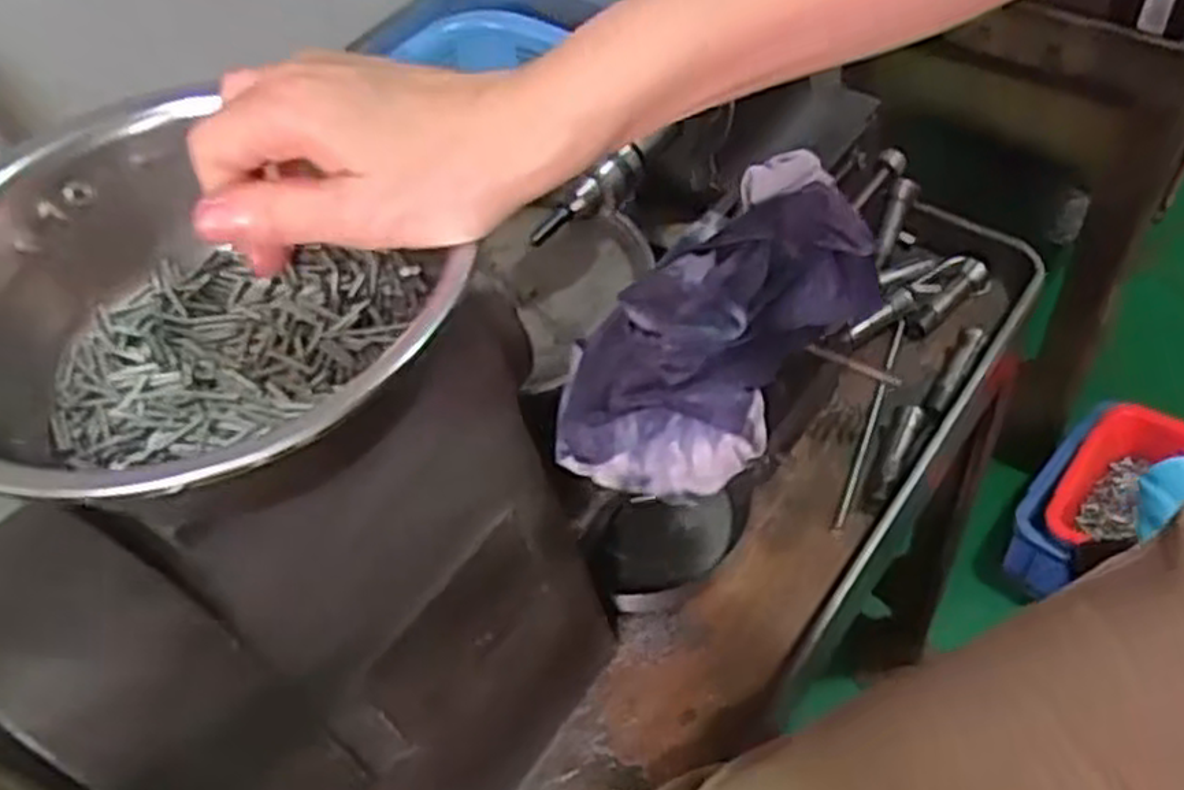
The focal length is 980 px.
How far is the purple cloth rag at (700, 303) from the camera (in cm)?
44.2
